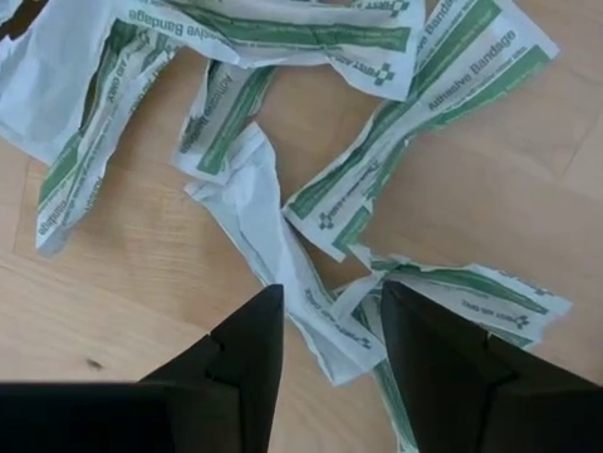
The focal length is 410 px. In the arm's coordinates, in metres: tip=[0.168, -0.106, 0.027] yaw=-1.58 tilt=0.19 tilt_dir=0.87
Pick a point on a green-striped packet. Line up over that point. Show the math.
Green-striped packet: at (486, 48)
Going straight down, the gripper lands at: (338, 263)
Gap right in the image ≈ 0.040 m
Gap up in the image ≈ 0.066 m
Image right, in the arm's axes = (cos(yaw), sin(yaw)) = (cos(-1.58), sin(-1.58)) = (-0.009, -1.000)
Image up, in the arm's axes = (-sin(yaw), cos(yaw)) = (1.000, -0.009)
Move = gap right × image right + gap up × image up = 0.040 × (-0.009, -1.000) + 0.066 × (1.000, -0.009) = (0.066, -0.041) m
Target = tip + move = (0.168, -0.106) + (0.066, -0.041) = (0.234, -0.147) m
Distance to move = √(0.066² + (-0.041)²) = 0.078 m
Lined up before moving (within 0.02 m)? 0.078 ≥ 0.02, so no
